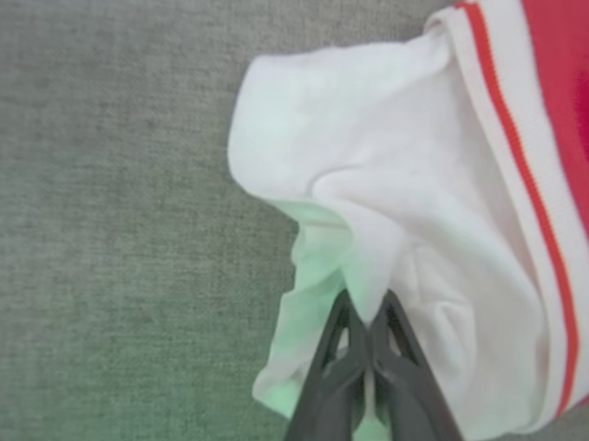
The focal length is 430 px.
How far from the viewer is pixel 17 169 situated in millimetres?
107

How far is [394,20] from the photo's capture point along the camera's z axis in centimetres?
11.9

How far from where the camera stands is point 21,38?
0.366 ft

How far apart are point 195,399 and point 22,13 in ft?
0.331

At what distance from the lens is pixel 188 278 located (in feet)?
0.352

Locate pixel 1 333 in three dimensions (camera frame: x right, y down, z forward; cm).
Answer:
(-6.4, 2.5, 10.4)

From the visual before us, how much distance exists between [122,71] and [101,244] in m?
0.042

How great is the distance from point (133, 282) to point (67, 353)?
0.021m

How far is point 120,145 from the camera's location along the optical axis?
4.31 inches

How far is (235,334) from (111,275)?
0.103 feet

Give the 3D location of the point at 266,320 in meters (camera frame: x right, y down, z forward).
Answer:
(-0.007, 0.025, 0.108)

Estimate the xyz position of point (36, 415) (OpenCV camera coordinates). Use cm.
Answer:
(-5.7, 4.4, 10.4)

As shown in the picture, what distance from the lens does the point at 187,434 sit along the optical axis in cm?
10.6

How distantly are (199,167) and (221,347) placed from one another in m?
0.044

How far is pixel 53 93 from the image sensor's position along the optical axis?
0.110 m

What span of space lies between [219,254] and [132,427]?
0.045 m

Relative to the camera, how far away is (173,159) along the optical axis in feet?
0.361

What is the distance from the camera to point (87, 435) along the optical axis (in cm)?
10.4
